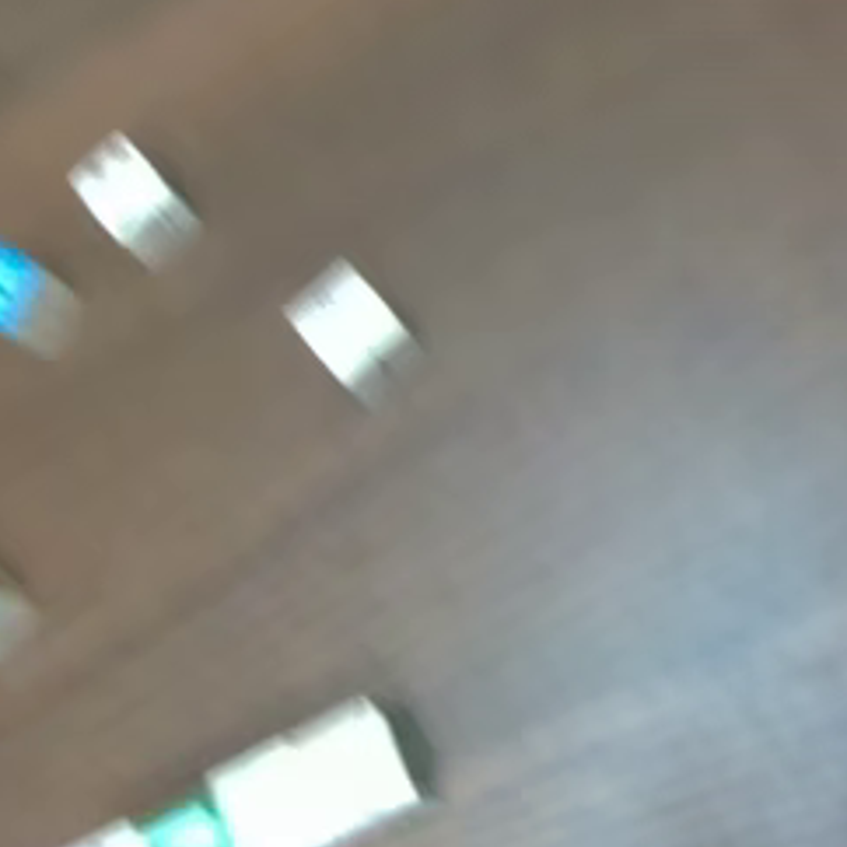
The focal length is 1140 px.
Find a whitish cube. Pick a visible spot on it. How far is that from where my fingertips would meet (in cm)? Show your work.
Where the fingertips would meet: pixel (396, 785), depth ≈ 9.5 cm
Whitish cube: pixel (344, 320), depth ≈ 40.3 cm
Forward = object depth - fingertip depth = 40.3 - 9.5 = 30.8 cm
Right of the fingertips ≈ -1.9 cm
Down from the fingertips ≈ -5.2 cm
Straight-line distance = sqrt(forward^2 + right^2 + down^2) = sqrt(30.8^2 + (-1.9)^2 + (-5.2)^2) = 31.3 cm
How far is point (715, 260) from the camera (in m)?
0.397
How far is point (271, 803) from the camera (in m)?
0.355
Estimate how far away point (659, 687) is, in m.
0.356
